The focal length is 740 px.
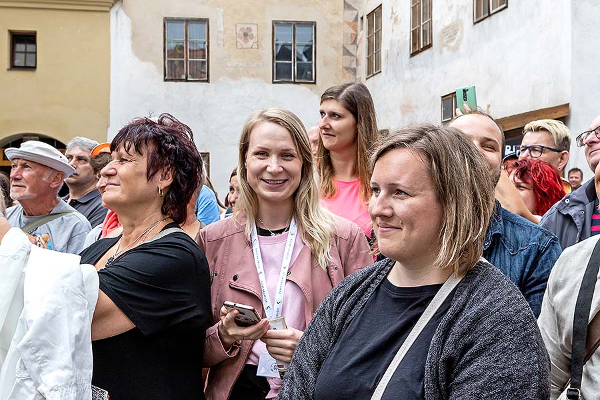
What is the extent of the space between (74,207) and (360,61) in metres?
13.5

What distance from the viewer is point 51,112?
18656 mm

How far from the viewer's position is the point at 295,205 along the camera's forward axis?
11.4ft

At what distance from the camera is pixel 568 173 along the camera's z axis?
10195 mm

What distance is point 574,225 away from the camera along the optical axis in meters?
4.05

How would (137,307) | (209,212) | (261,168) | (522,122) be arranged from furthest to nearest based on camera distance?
(522,122), (209,212), (261,168), (137,307)

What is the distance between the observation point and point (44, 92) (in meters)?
18.7

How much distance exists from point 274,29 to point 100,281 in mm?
17147

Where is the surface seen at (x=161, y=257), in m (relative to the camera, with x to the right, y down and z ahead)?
(-0.55, 0.22, 2.91)

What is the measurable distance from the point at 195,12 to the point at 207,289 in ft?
55.2

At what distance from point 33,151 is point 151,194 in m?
2.84

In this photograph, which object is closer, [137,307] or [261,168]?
[137,307]

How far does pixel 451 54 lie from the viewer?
47.0ft

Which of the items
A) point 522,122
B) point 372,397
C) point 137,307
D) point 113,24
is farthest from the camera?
point 113,24

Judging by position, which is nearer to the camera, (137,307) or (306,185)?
(137,307)

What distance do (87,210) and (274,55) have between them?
13.0m

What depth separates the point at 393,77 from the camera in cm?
1738

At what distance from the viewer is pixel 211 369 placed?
3.26m

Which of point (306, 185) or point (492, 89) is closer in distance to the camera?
point (306, 185)

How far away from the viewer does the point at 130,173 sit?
3.18 m

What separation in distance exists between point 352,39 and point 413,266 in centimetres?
1787

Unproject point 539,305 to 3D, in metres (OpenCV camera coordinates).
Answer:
(0.93, 0.41, 2.86)

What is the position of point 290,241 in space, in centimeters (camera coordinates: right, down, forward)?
(-4, 19, 335)
